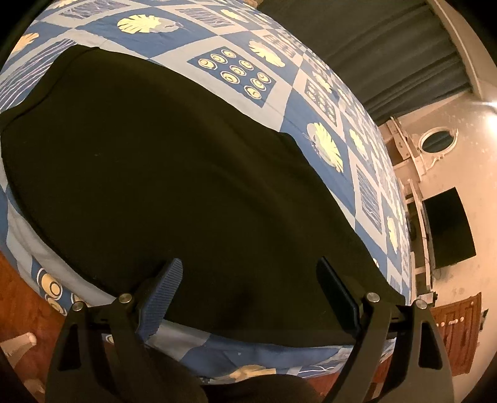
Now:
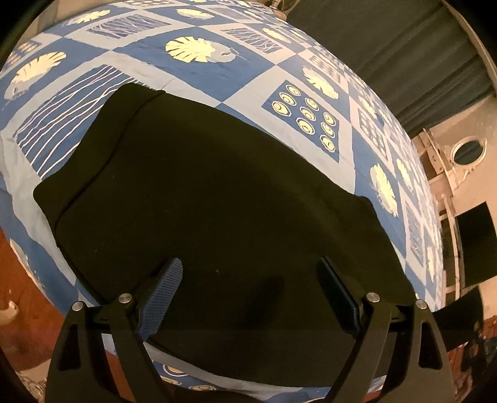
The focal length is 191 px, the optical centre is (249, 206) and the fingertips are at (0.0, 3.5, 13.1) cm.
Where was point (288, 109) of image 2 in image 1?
[215, 65]
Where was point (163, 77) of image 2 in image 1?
[108, 44]
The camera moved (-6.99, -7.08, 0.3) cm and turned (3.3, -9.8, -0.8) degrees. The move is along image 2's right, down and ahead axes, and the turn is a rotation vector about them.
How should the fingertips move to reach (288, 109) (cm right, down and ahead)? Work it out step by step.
In image 1: (215, 65)
Lens distortion: too large to triangulate
Depth ≈ 26.7 cm
Right of the camera ≈ 6.2 cm
Down from the camera ≈ -15.3 cm
Offset = (right, down, depth) − fingertips = (6.2, -15.3, 26.7) − (0.0, 3.5, 13.1) = (6.2, -18.8, 13.6) cm
Is that point where the fingertips would close? no
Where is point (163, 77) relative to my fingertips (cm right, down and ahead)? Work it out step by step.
In image 1: (108, 44)
Lens distortion: too large to triangulate
Depth ≈ 18.3 cm
Right of the camera ≈ -10.9 cm
Down from the camera ≈ -16.6 cm
Offset = (right, down, depth) − fingertips = (-10.9, -16.6, 18.3) − (0.0, 3.5, 13.1) = (-10.9, -20.1, 5.2) cm
Is that point where the fingertips would close? no
